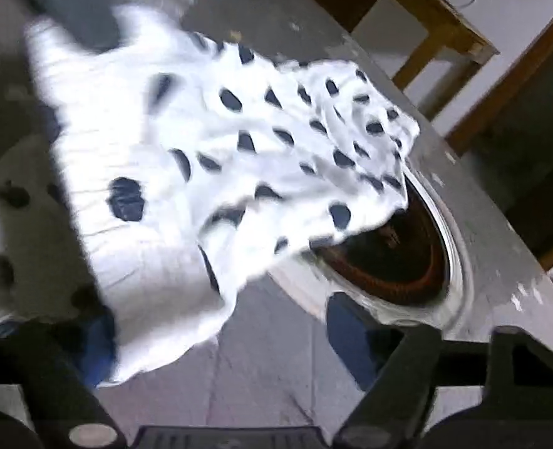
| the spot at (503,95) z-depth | 203.5 centimeters |
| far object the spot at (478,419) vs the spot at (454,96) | The spot at (454,96) |
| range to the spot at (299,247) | 30.1 centimeters |
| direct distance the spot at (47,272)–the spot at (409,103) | 63.8 centimeters |
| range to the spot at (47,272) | 17.3 centimeters |
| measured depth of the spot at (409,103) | 69.4 centimeters |
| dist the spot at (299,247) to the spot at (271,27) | 35.2 centimeters |
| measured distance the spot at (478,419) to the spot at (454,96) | 239.5 centimeters |
